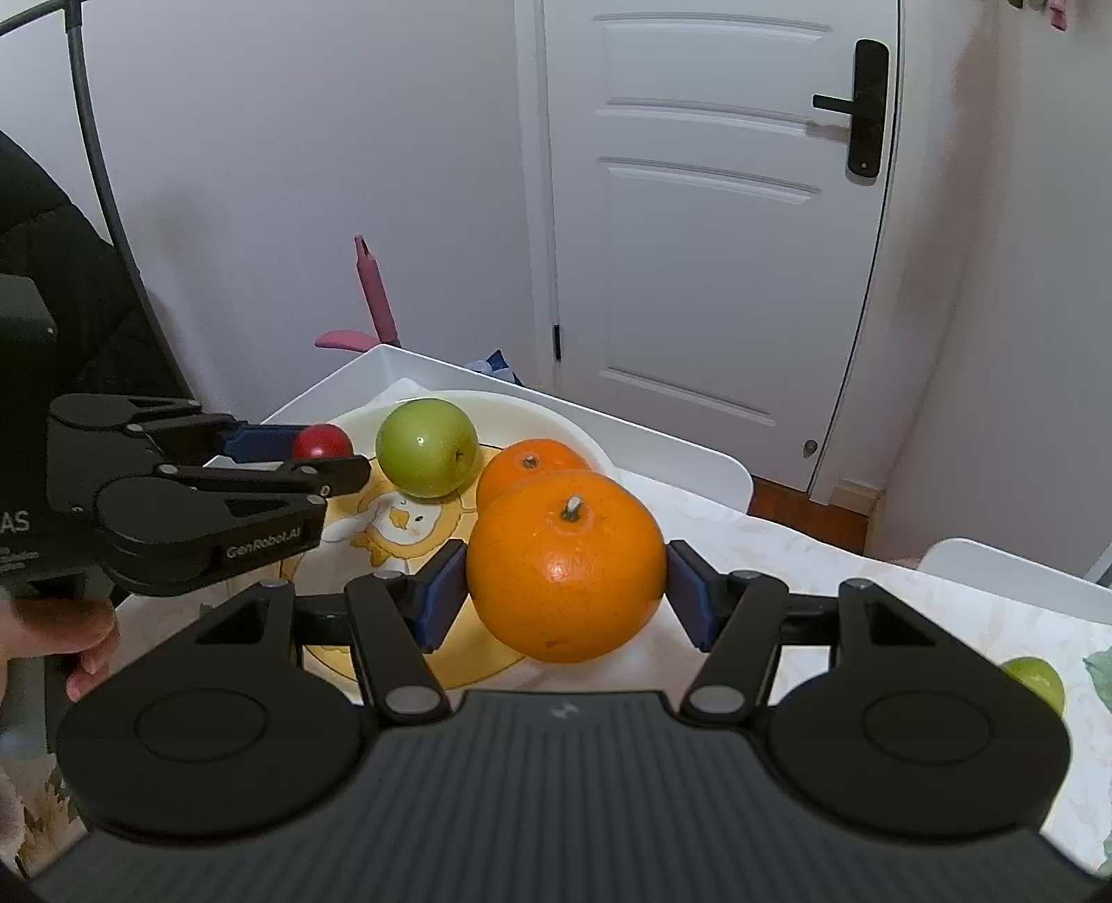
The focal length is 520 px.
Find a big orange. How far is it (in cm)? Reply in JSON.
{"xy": [565, 556], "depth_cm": 11.9}
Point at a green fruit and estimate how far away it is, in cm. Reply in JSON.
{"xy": [426, 446], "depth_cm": 25.5}
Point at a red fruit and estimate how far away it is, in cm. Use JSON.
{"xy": [322, 440], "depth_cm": 22.4}
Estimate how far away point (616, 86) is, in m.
0.923
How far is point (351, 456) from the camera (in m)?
0.222
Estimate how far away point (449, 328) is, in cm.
111.9
